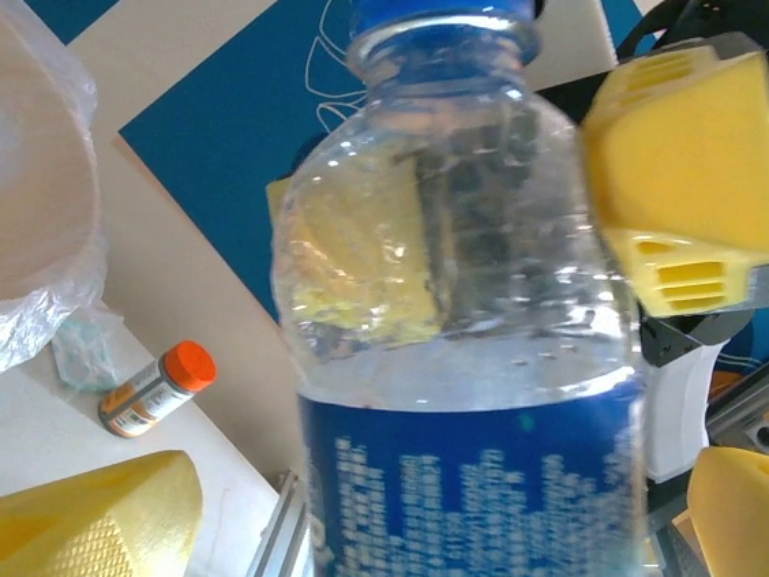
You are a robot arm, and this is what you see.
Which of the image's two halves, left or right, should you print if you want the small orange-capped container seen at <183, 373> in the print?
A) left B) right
A

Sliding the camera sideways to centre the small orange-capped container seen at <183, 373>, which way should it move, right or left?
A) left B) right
A

